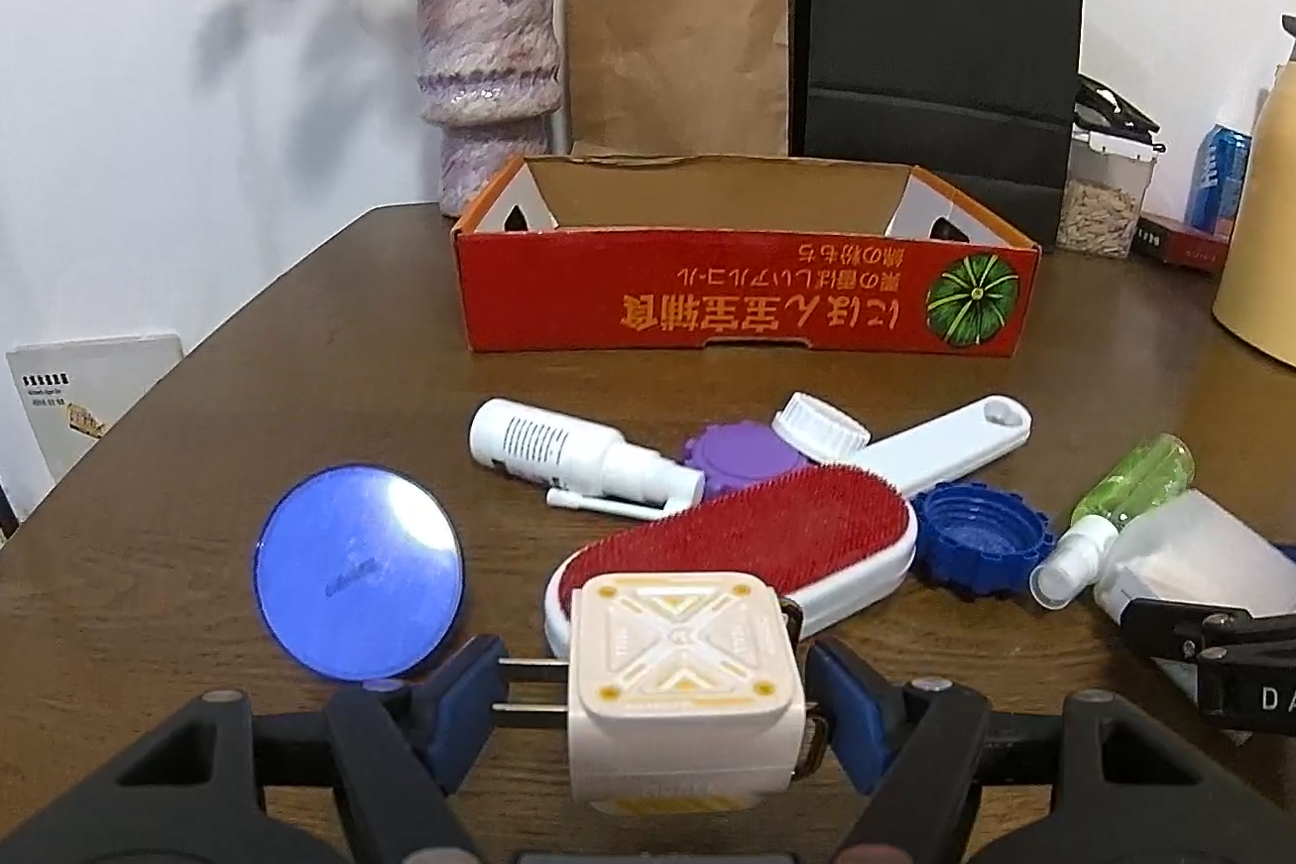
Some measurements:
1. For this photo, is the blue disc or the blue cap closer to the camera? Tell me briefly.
the blue disc
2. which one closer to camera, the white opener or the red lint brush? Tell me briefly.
The red lint brush is the nearer one.
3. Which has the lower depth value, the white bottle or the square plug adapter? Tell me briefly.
It looks like the square plug adapter is nearer.
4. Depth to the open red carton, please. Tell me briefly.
Looks like 15.2 inches.
